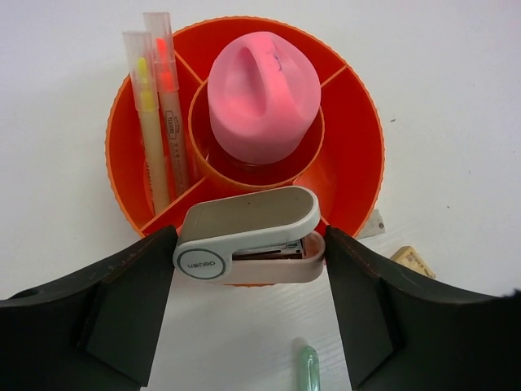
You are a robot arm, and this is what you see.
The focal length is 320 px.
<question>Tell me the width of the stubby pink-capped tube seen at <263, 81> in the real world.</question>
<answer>Around 4.2 centimetres</answer>
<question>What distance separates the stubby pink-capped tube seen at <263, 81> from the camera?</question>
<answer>Around 10.8 centimetres</answer>
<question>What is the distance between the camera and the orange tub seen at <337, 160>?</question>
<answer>Around 22.3 centimetres</answer>
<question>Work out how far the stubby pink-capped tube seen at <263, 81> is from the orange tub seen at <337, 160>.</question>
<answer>Around 12.7 centimetres</answer>
